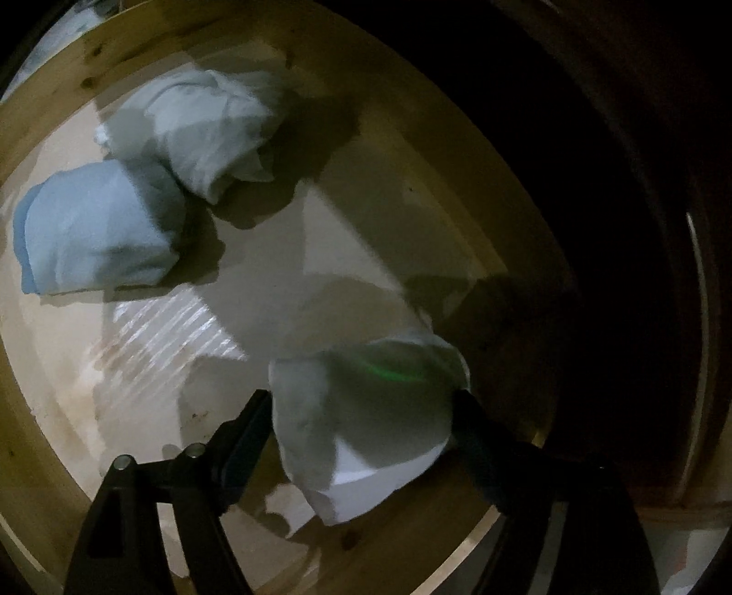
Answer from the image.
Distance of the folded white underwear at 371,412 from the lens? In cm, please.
8.5 centimetres.
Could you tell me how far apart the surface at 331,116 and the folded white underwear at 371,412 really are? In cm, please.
17.7 centimetres.
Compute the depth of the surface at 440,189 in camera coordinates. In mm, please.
160 millimetres.
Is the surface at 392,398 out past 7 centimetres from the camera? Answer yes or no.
Yes.
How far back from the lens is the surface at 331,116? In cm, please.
15.2 centimetres.
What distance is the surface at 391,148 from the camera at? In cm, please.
15.9 centimetres.
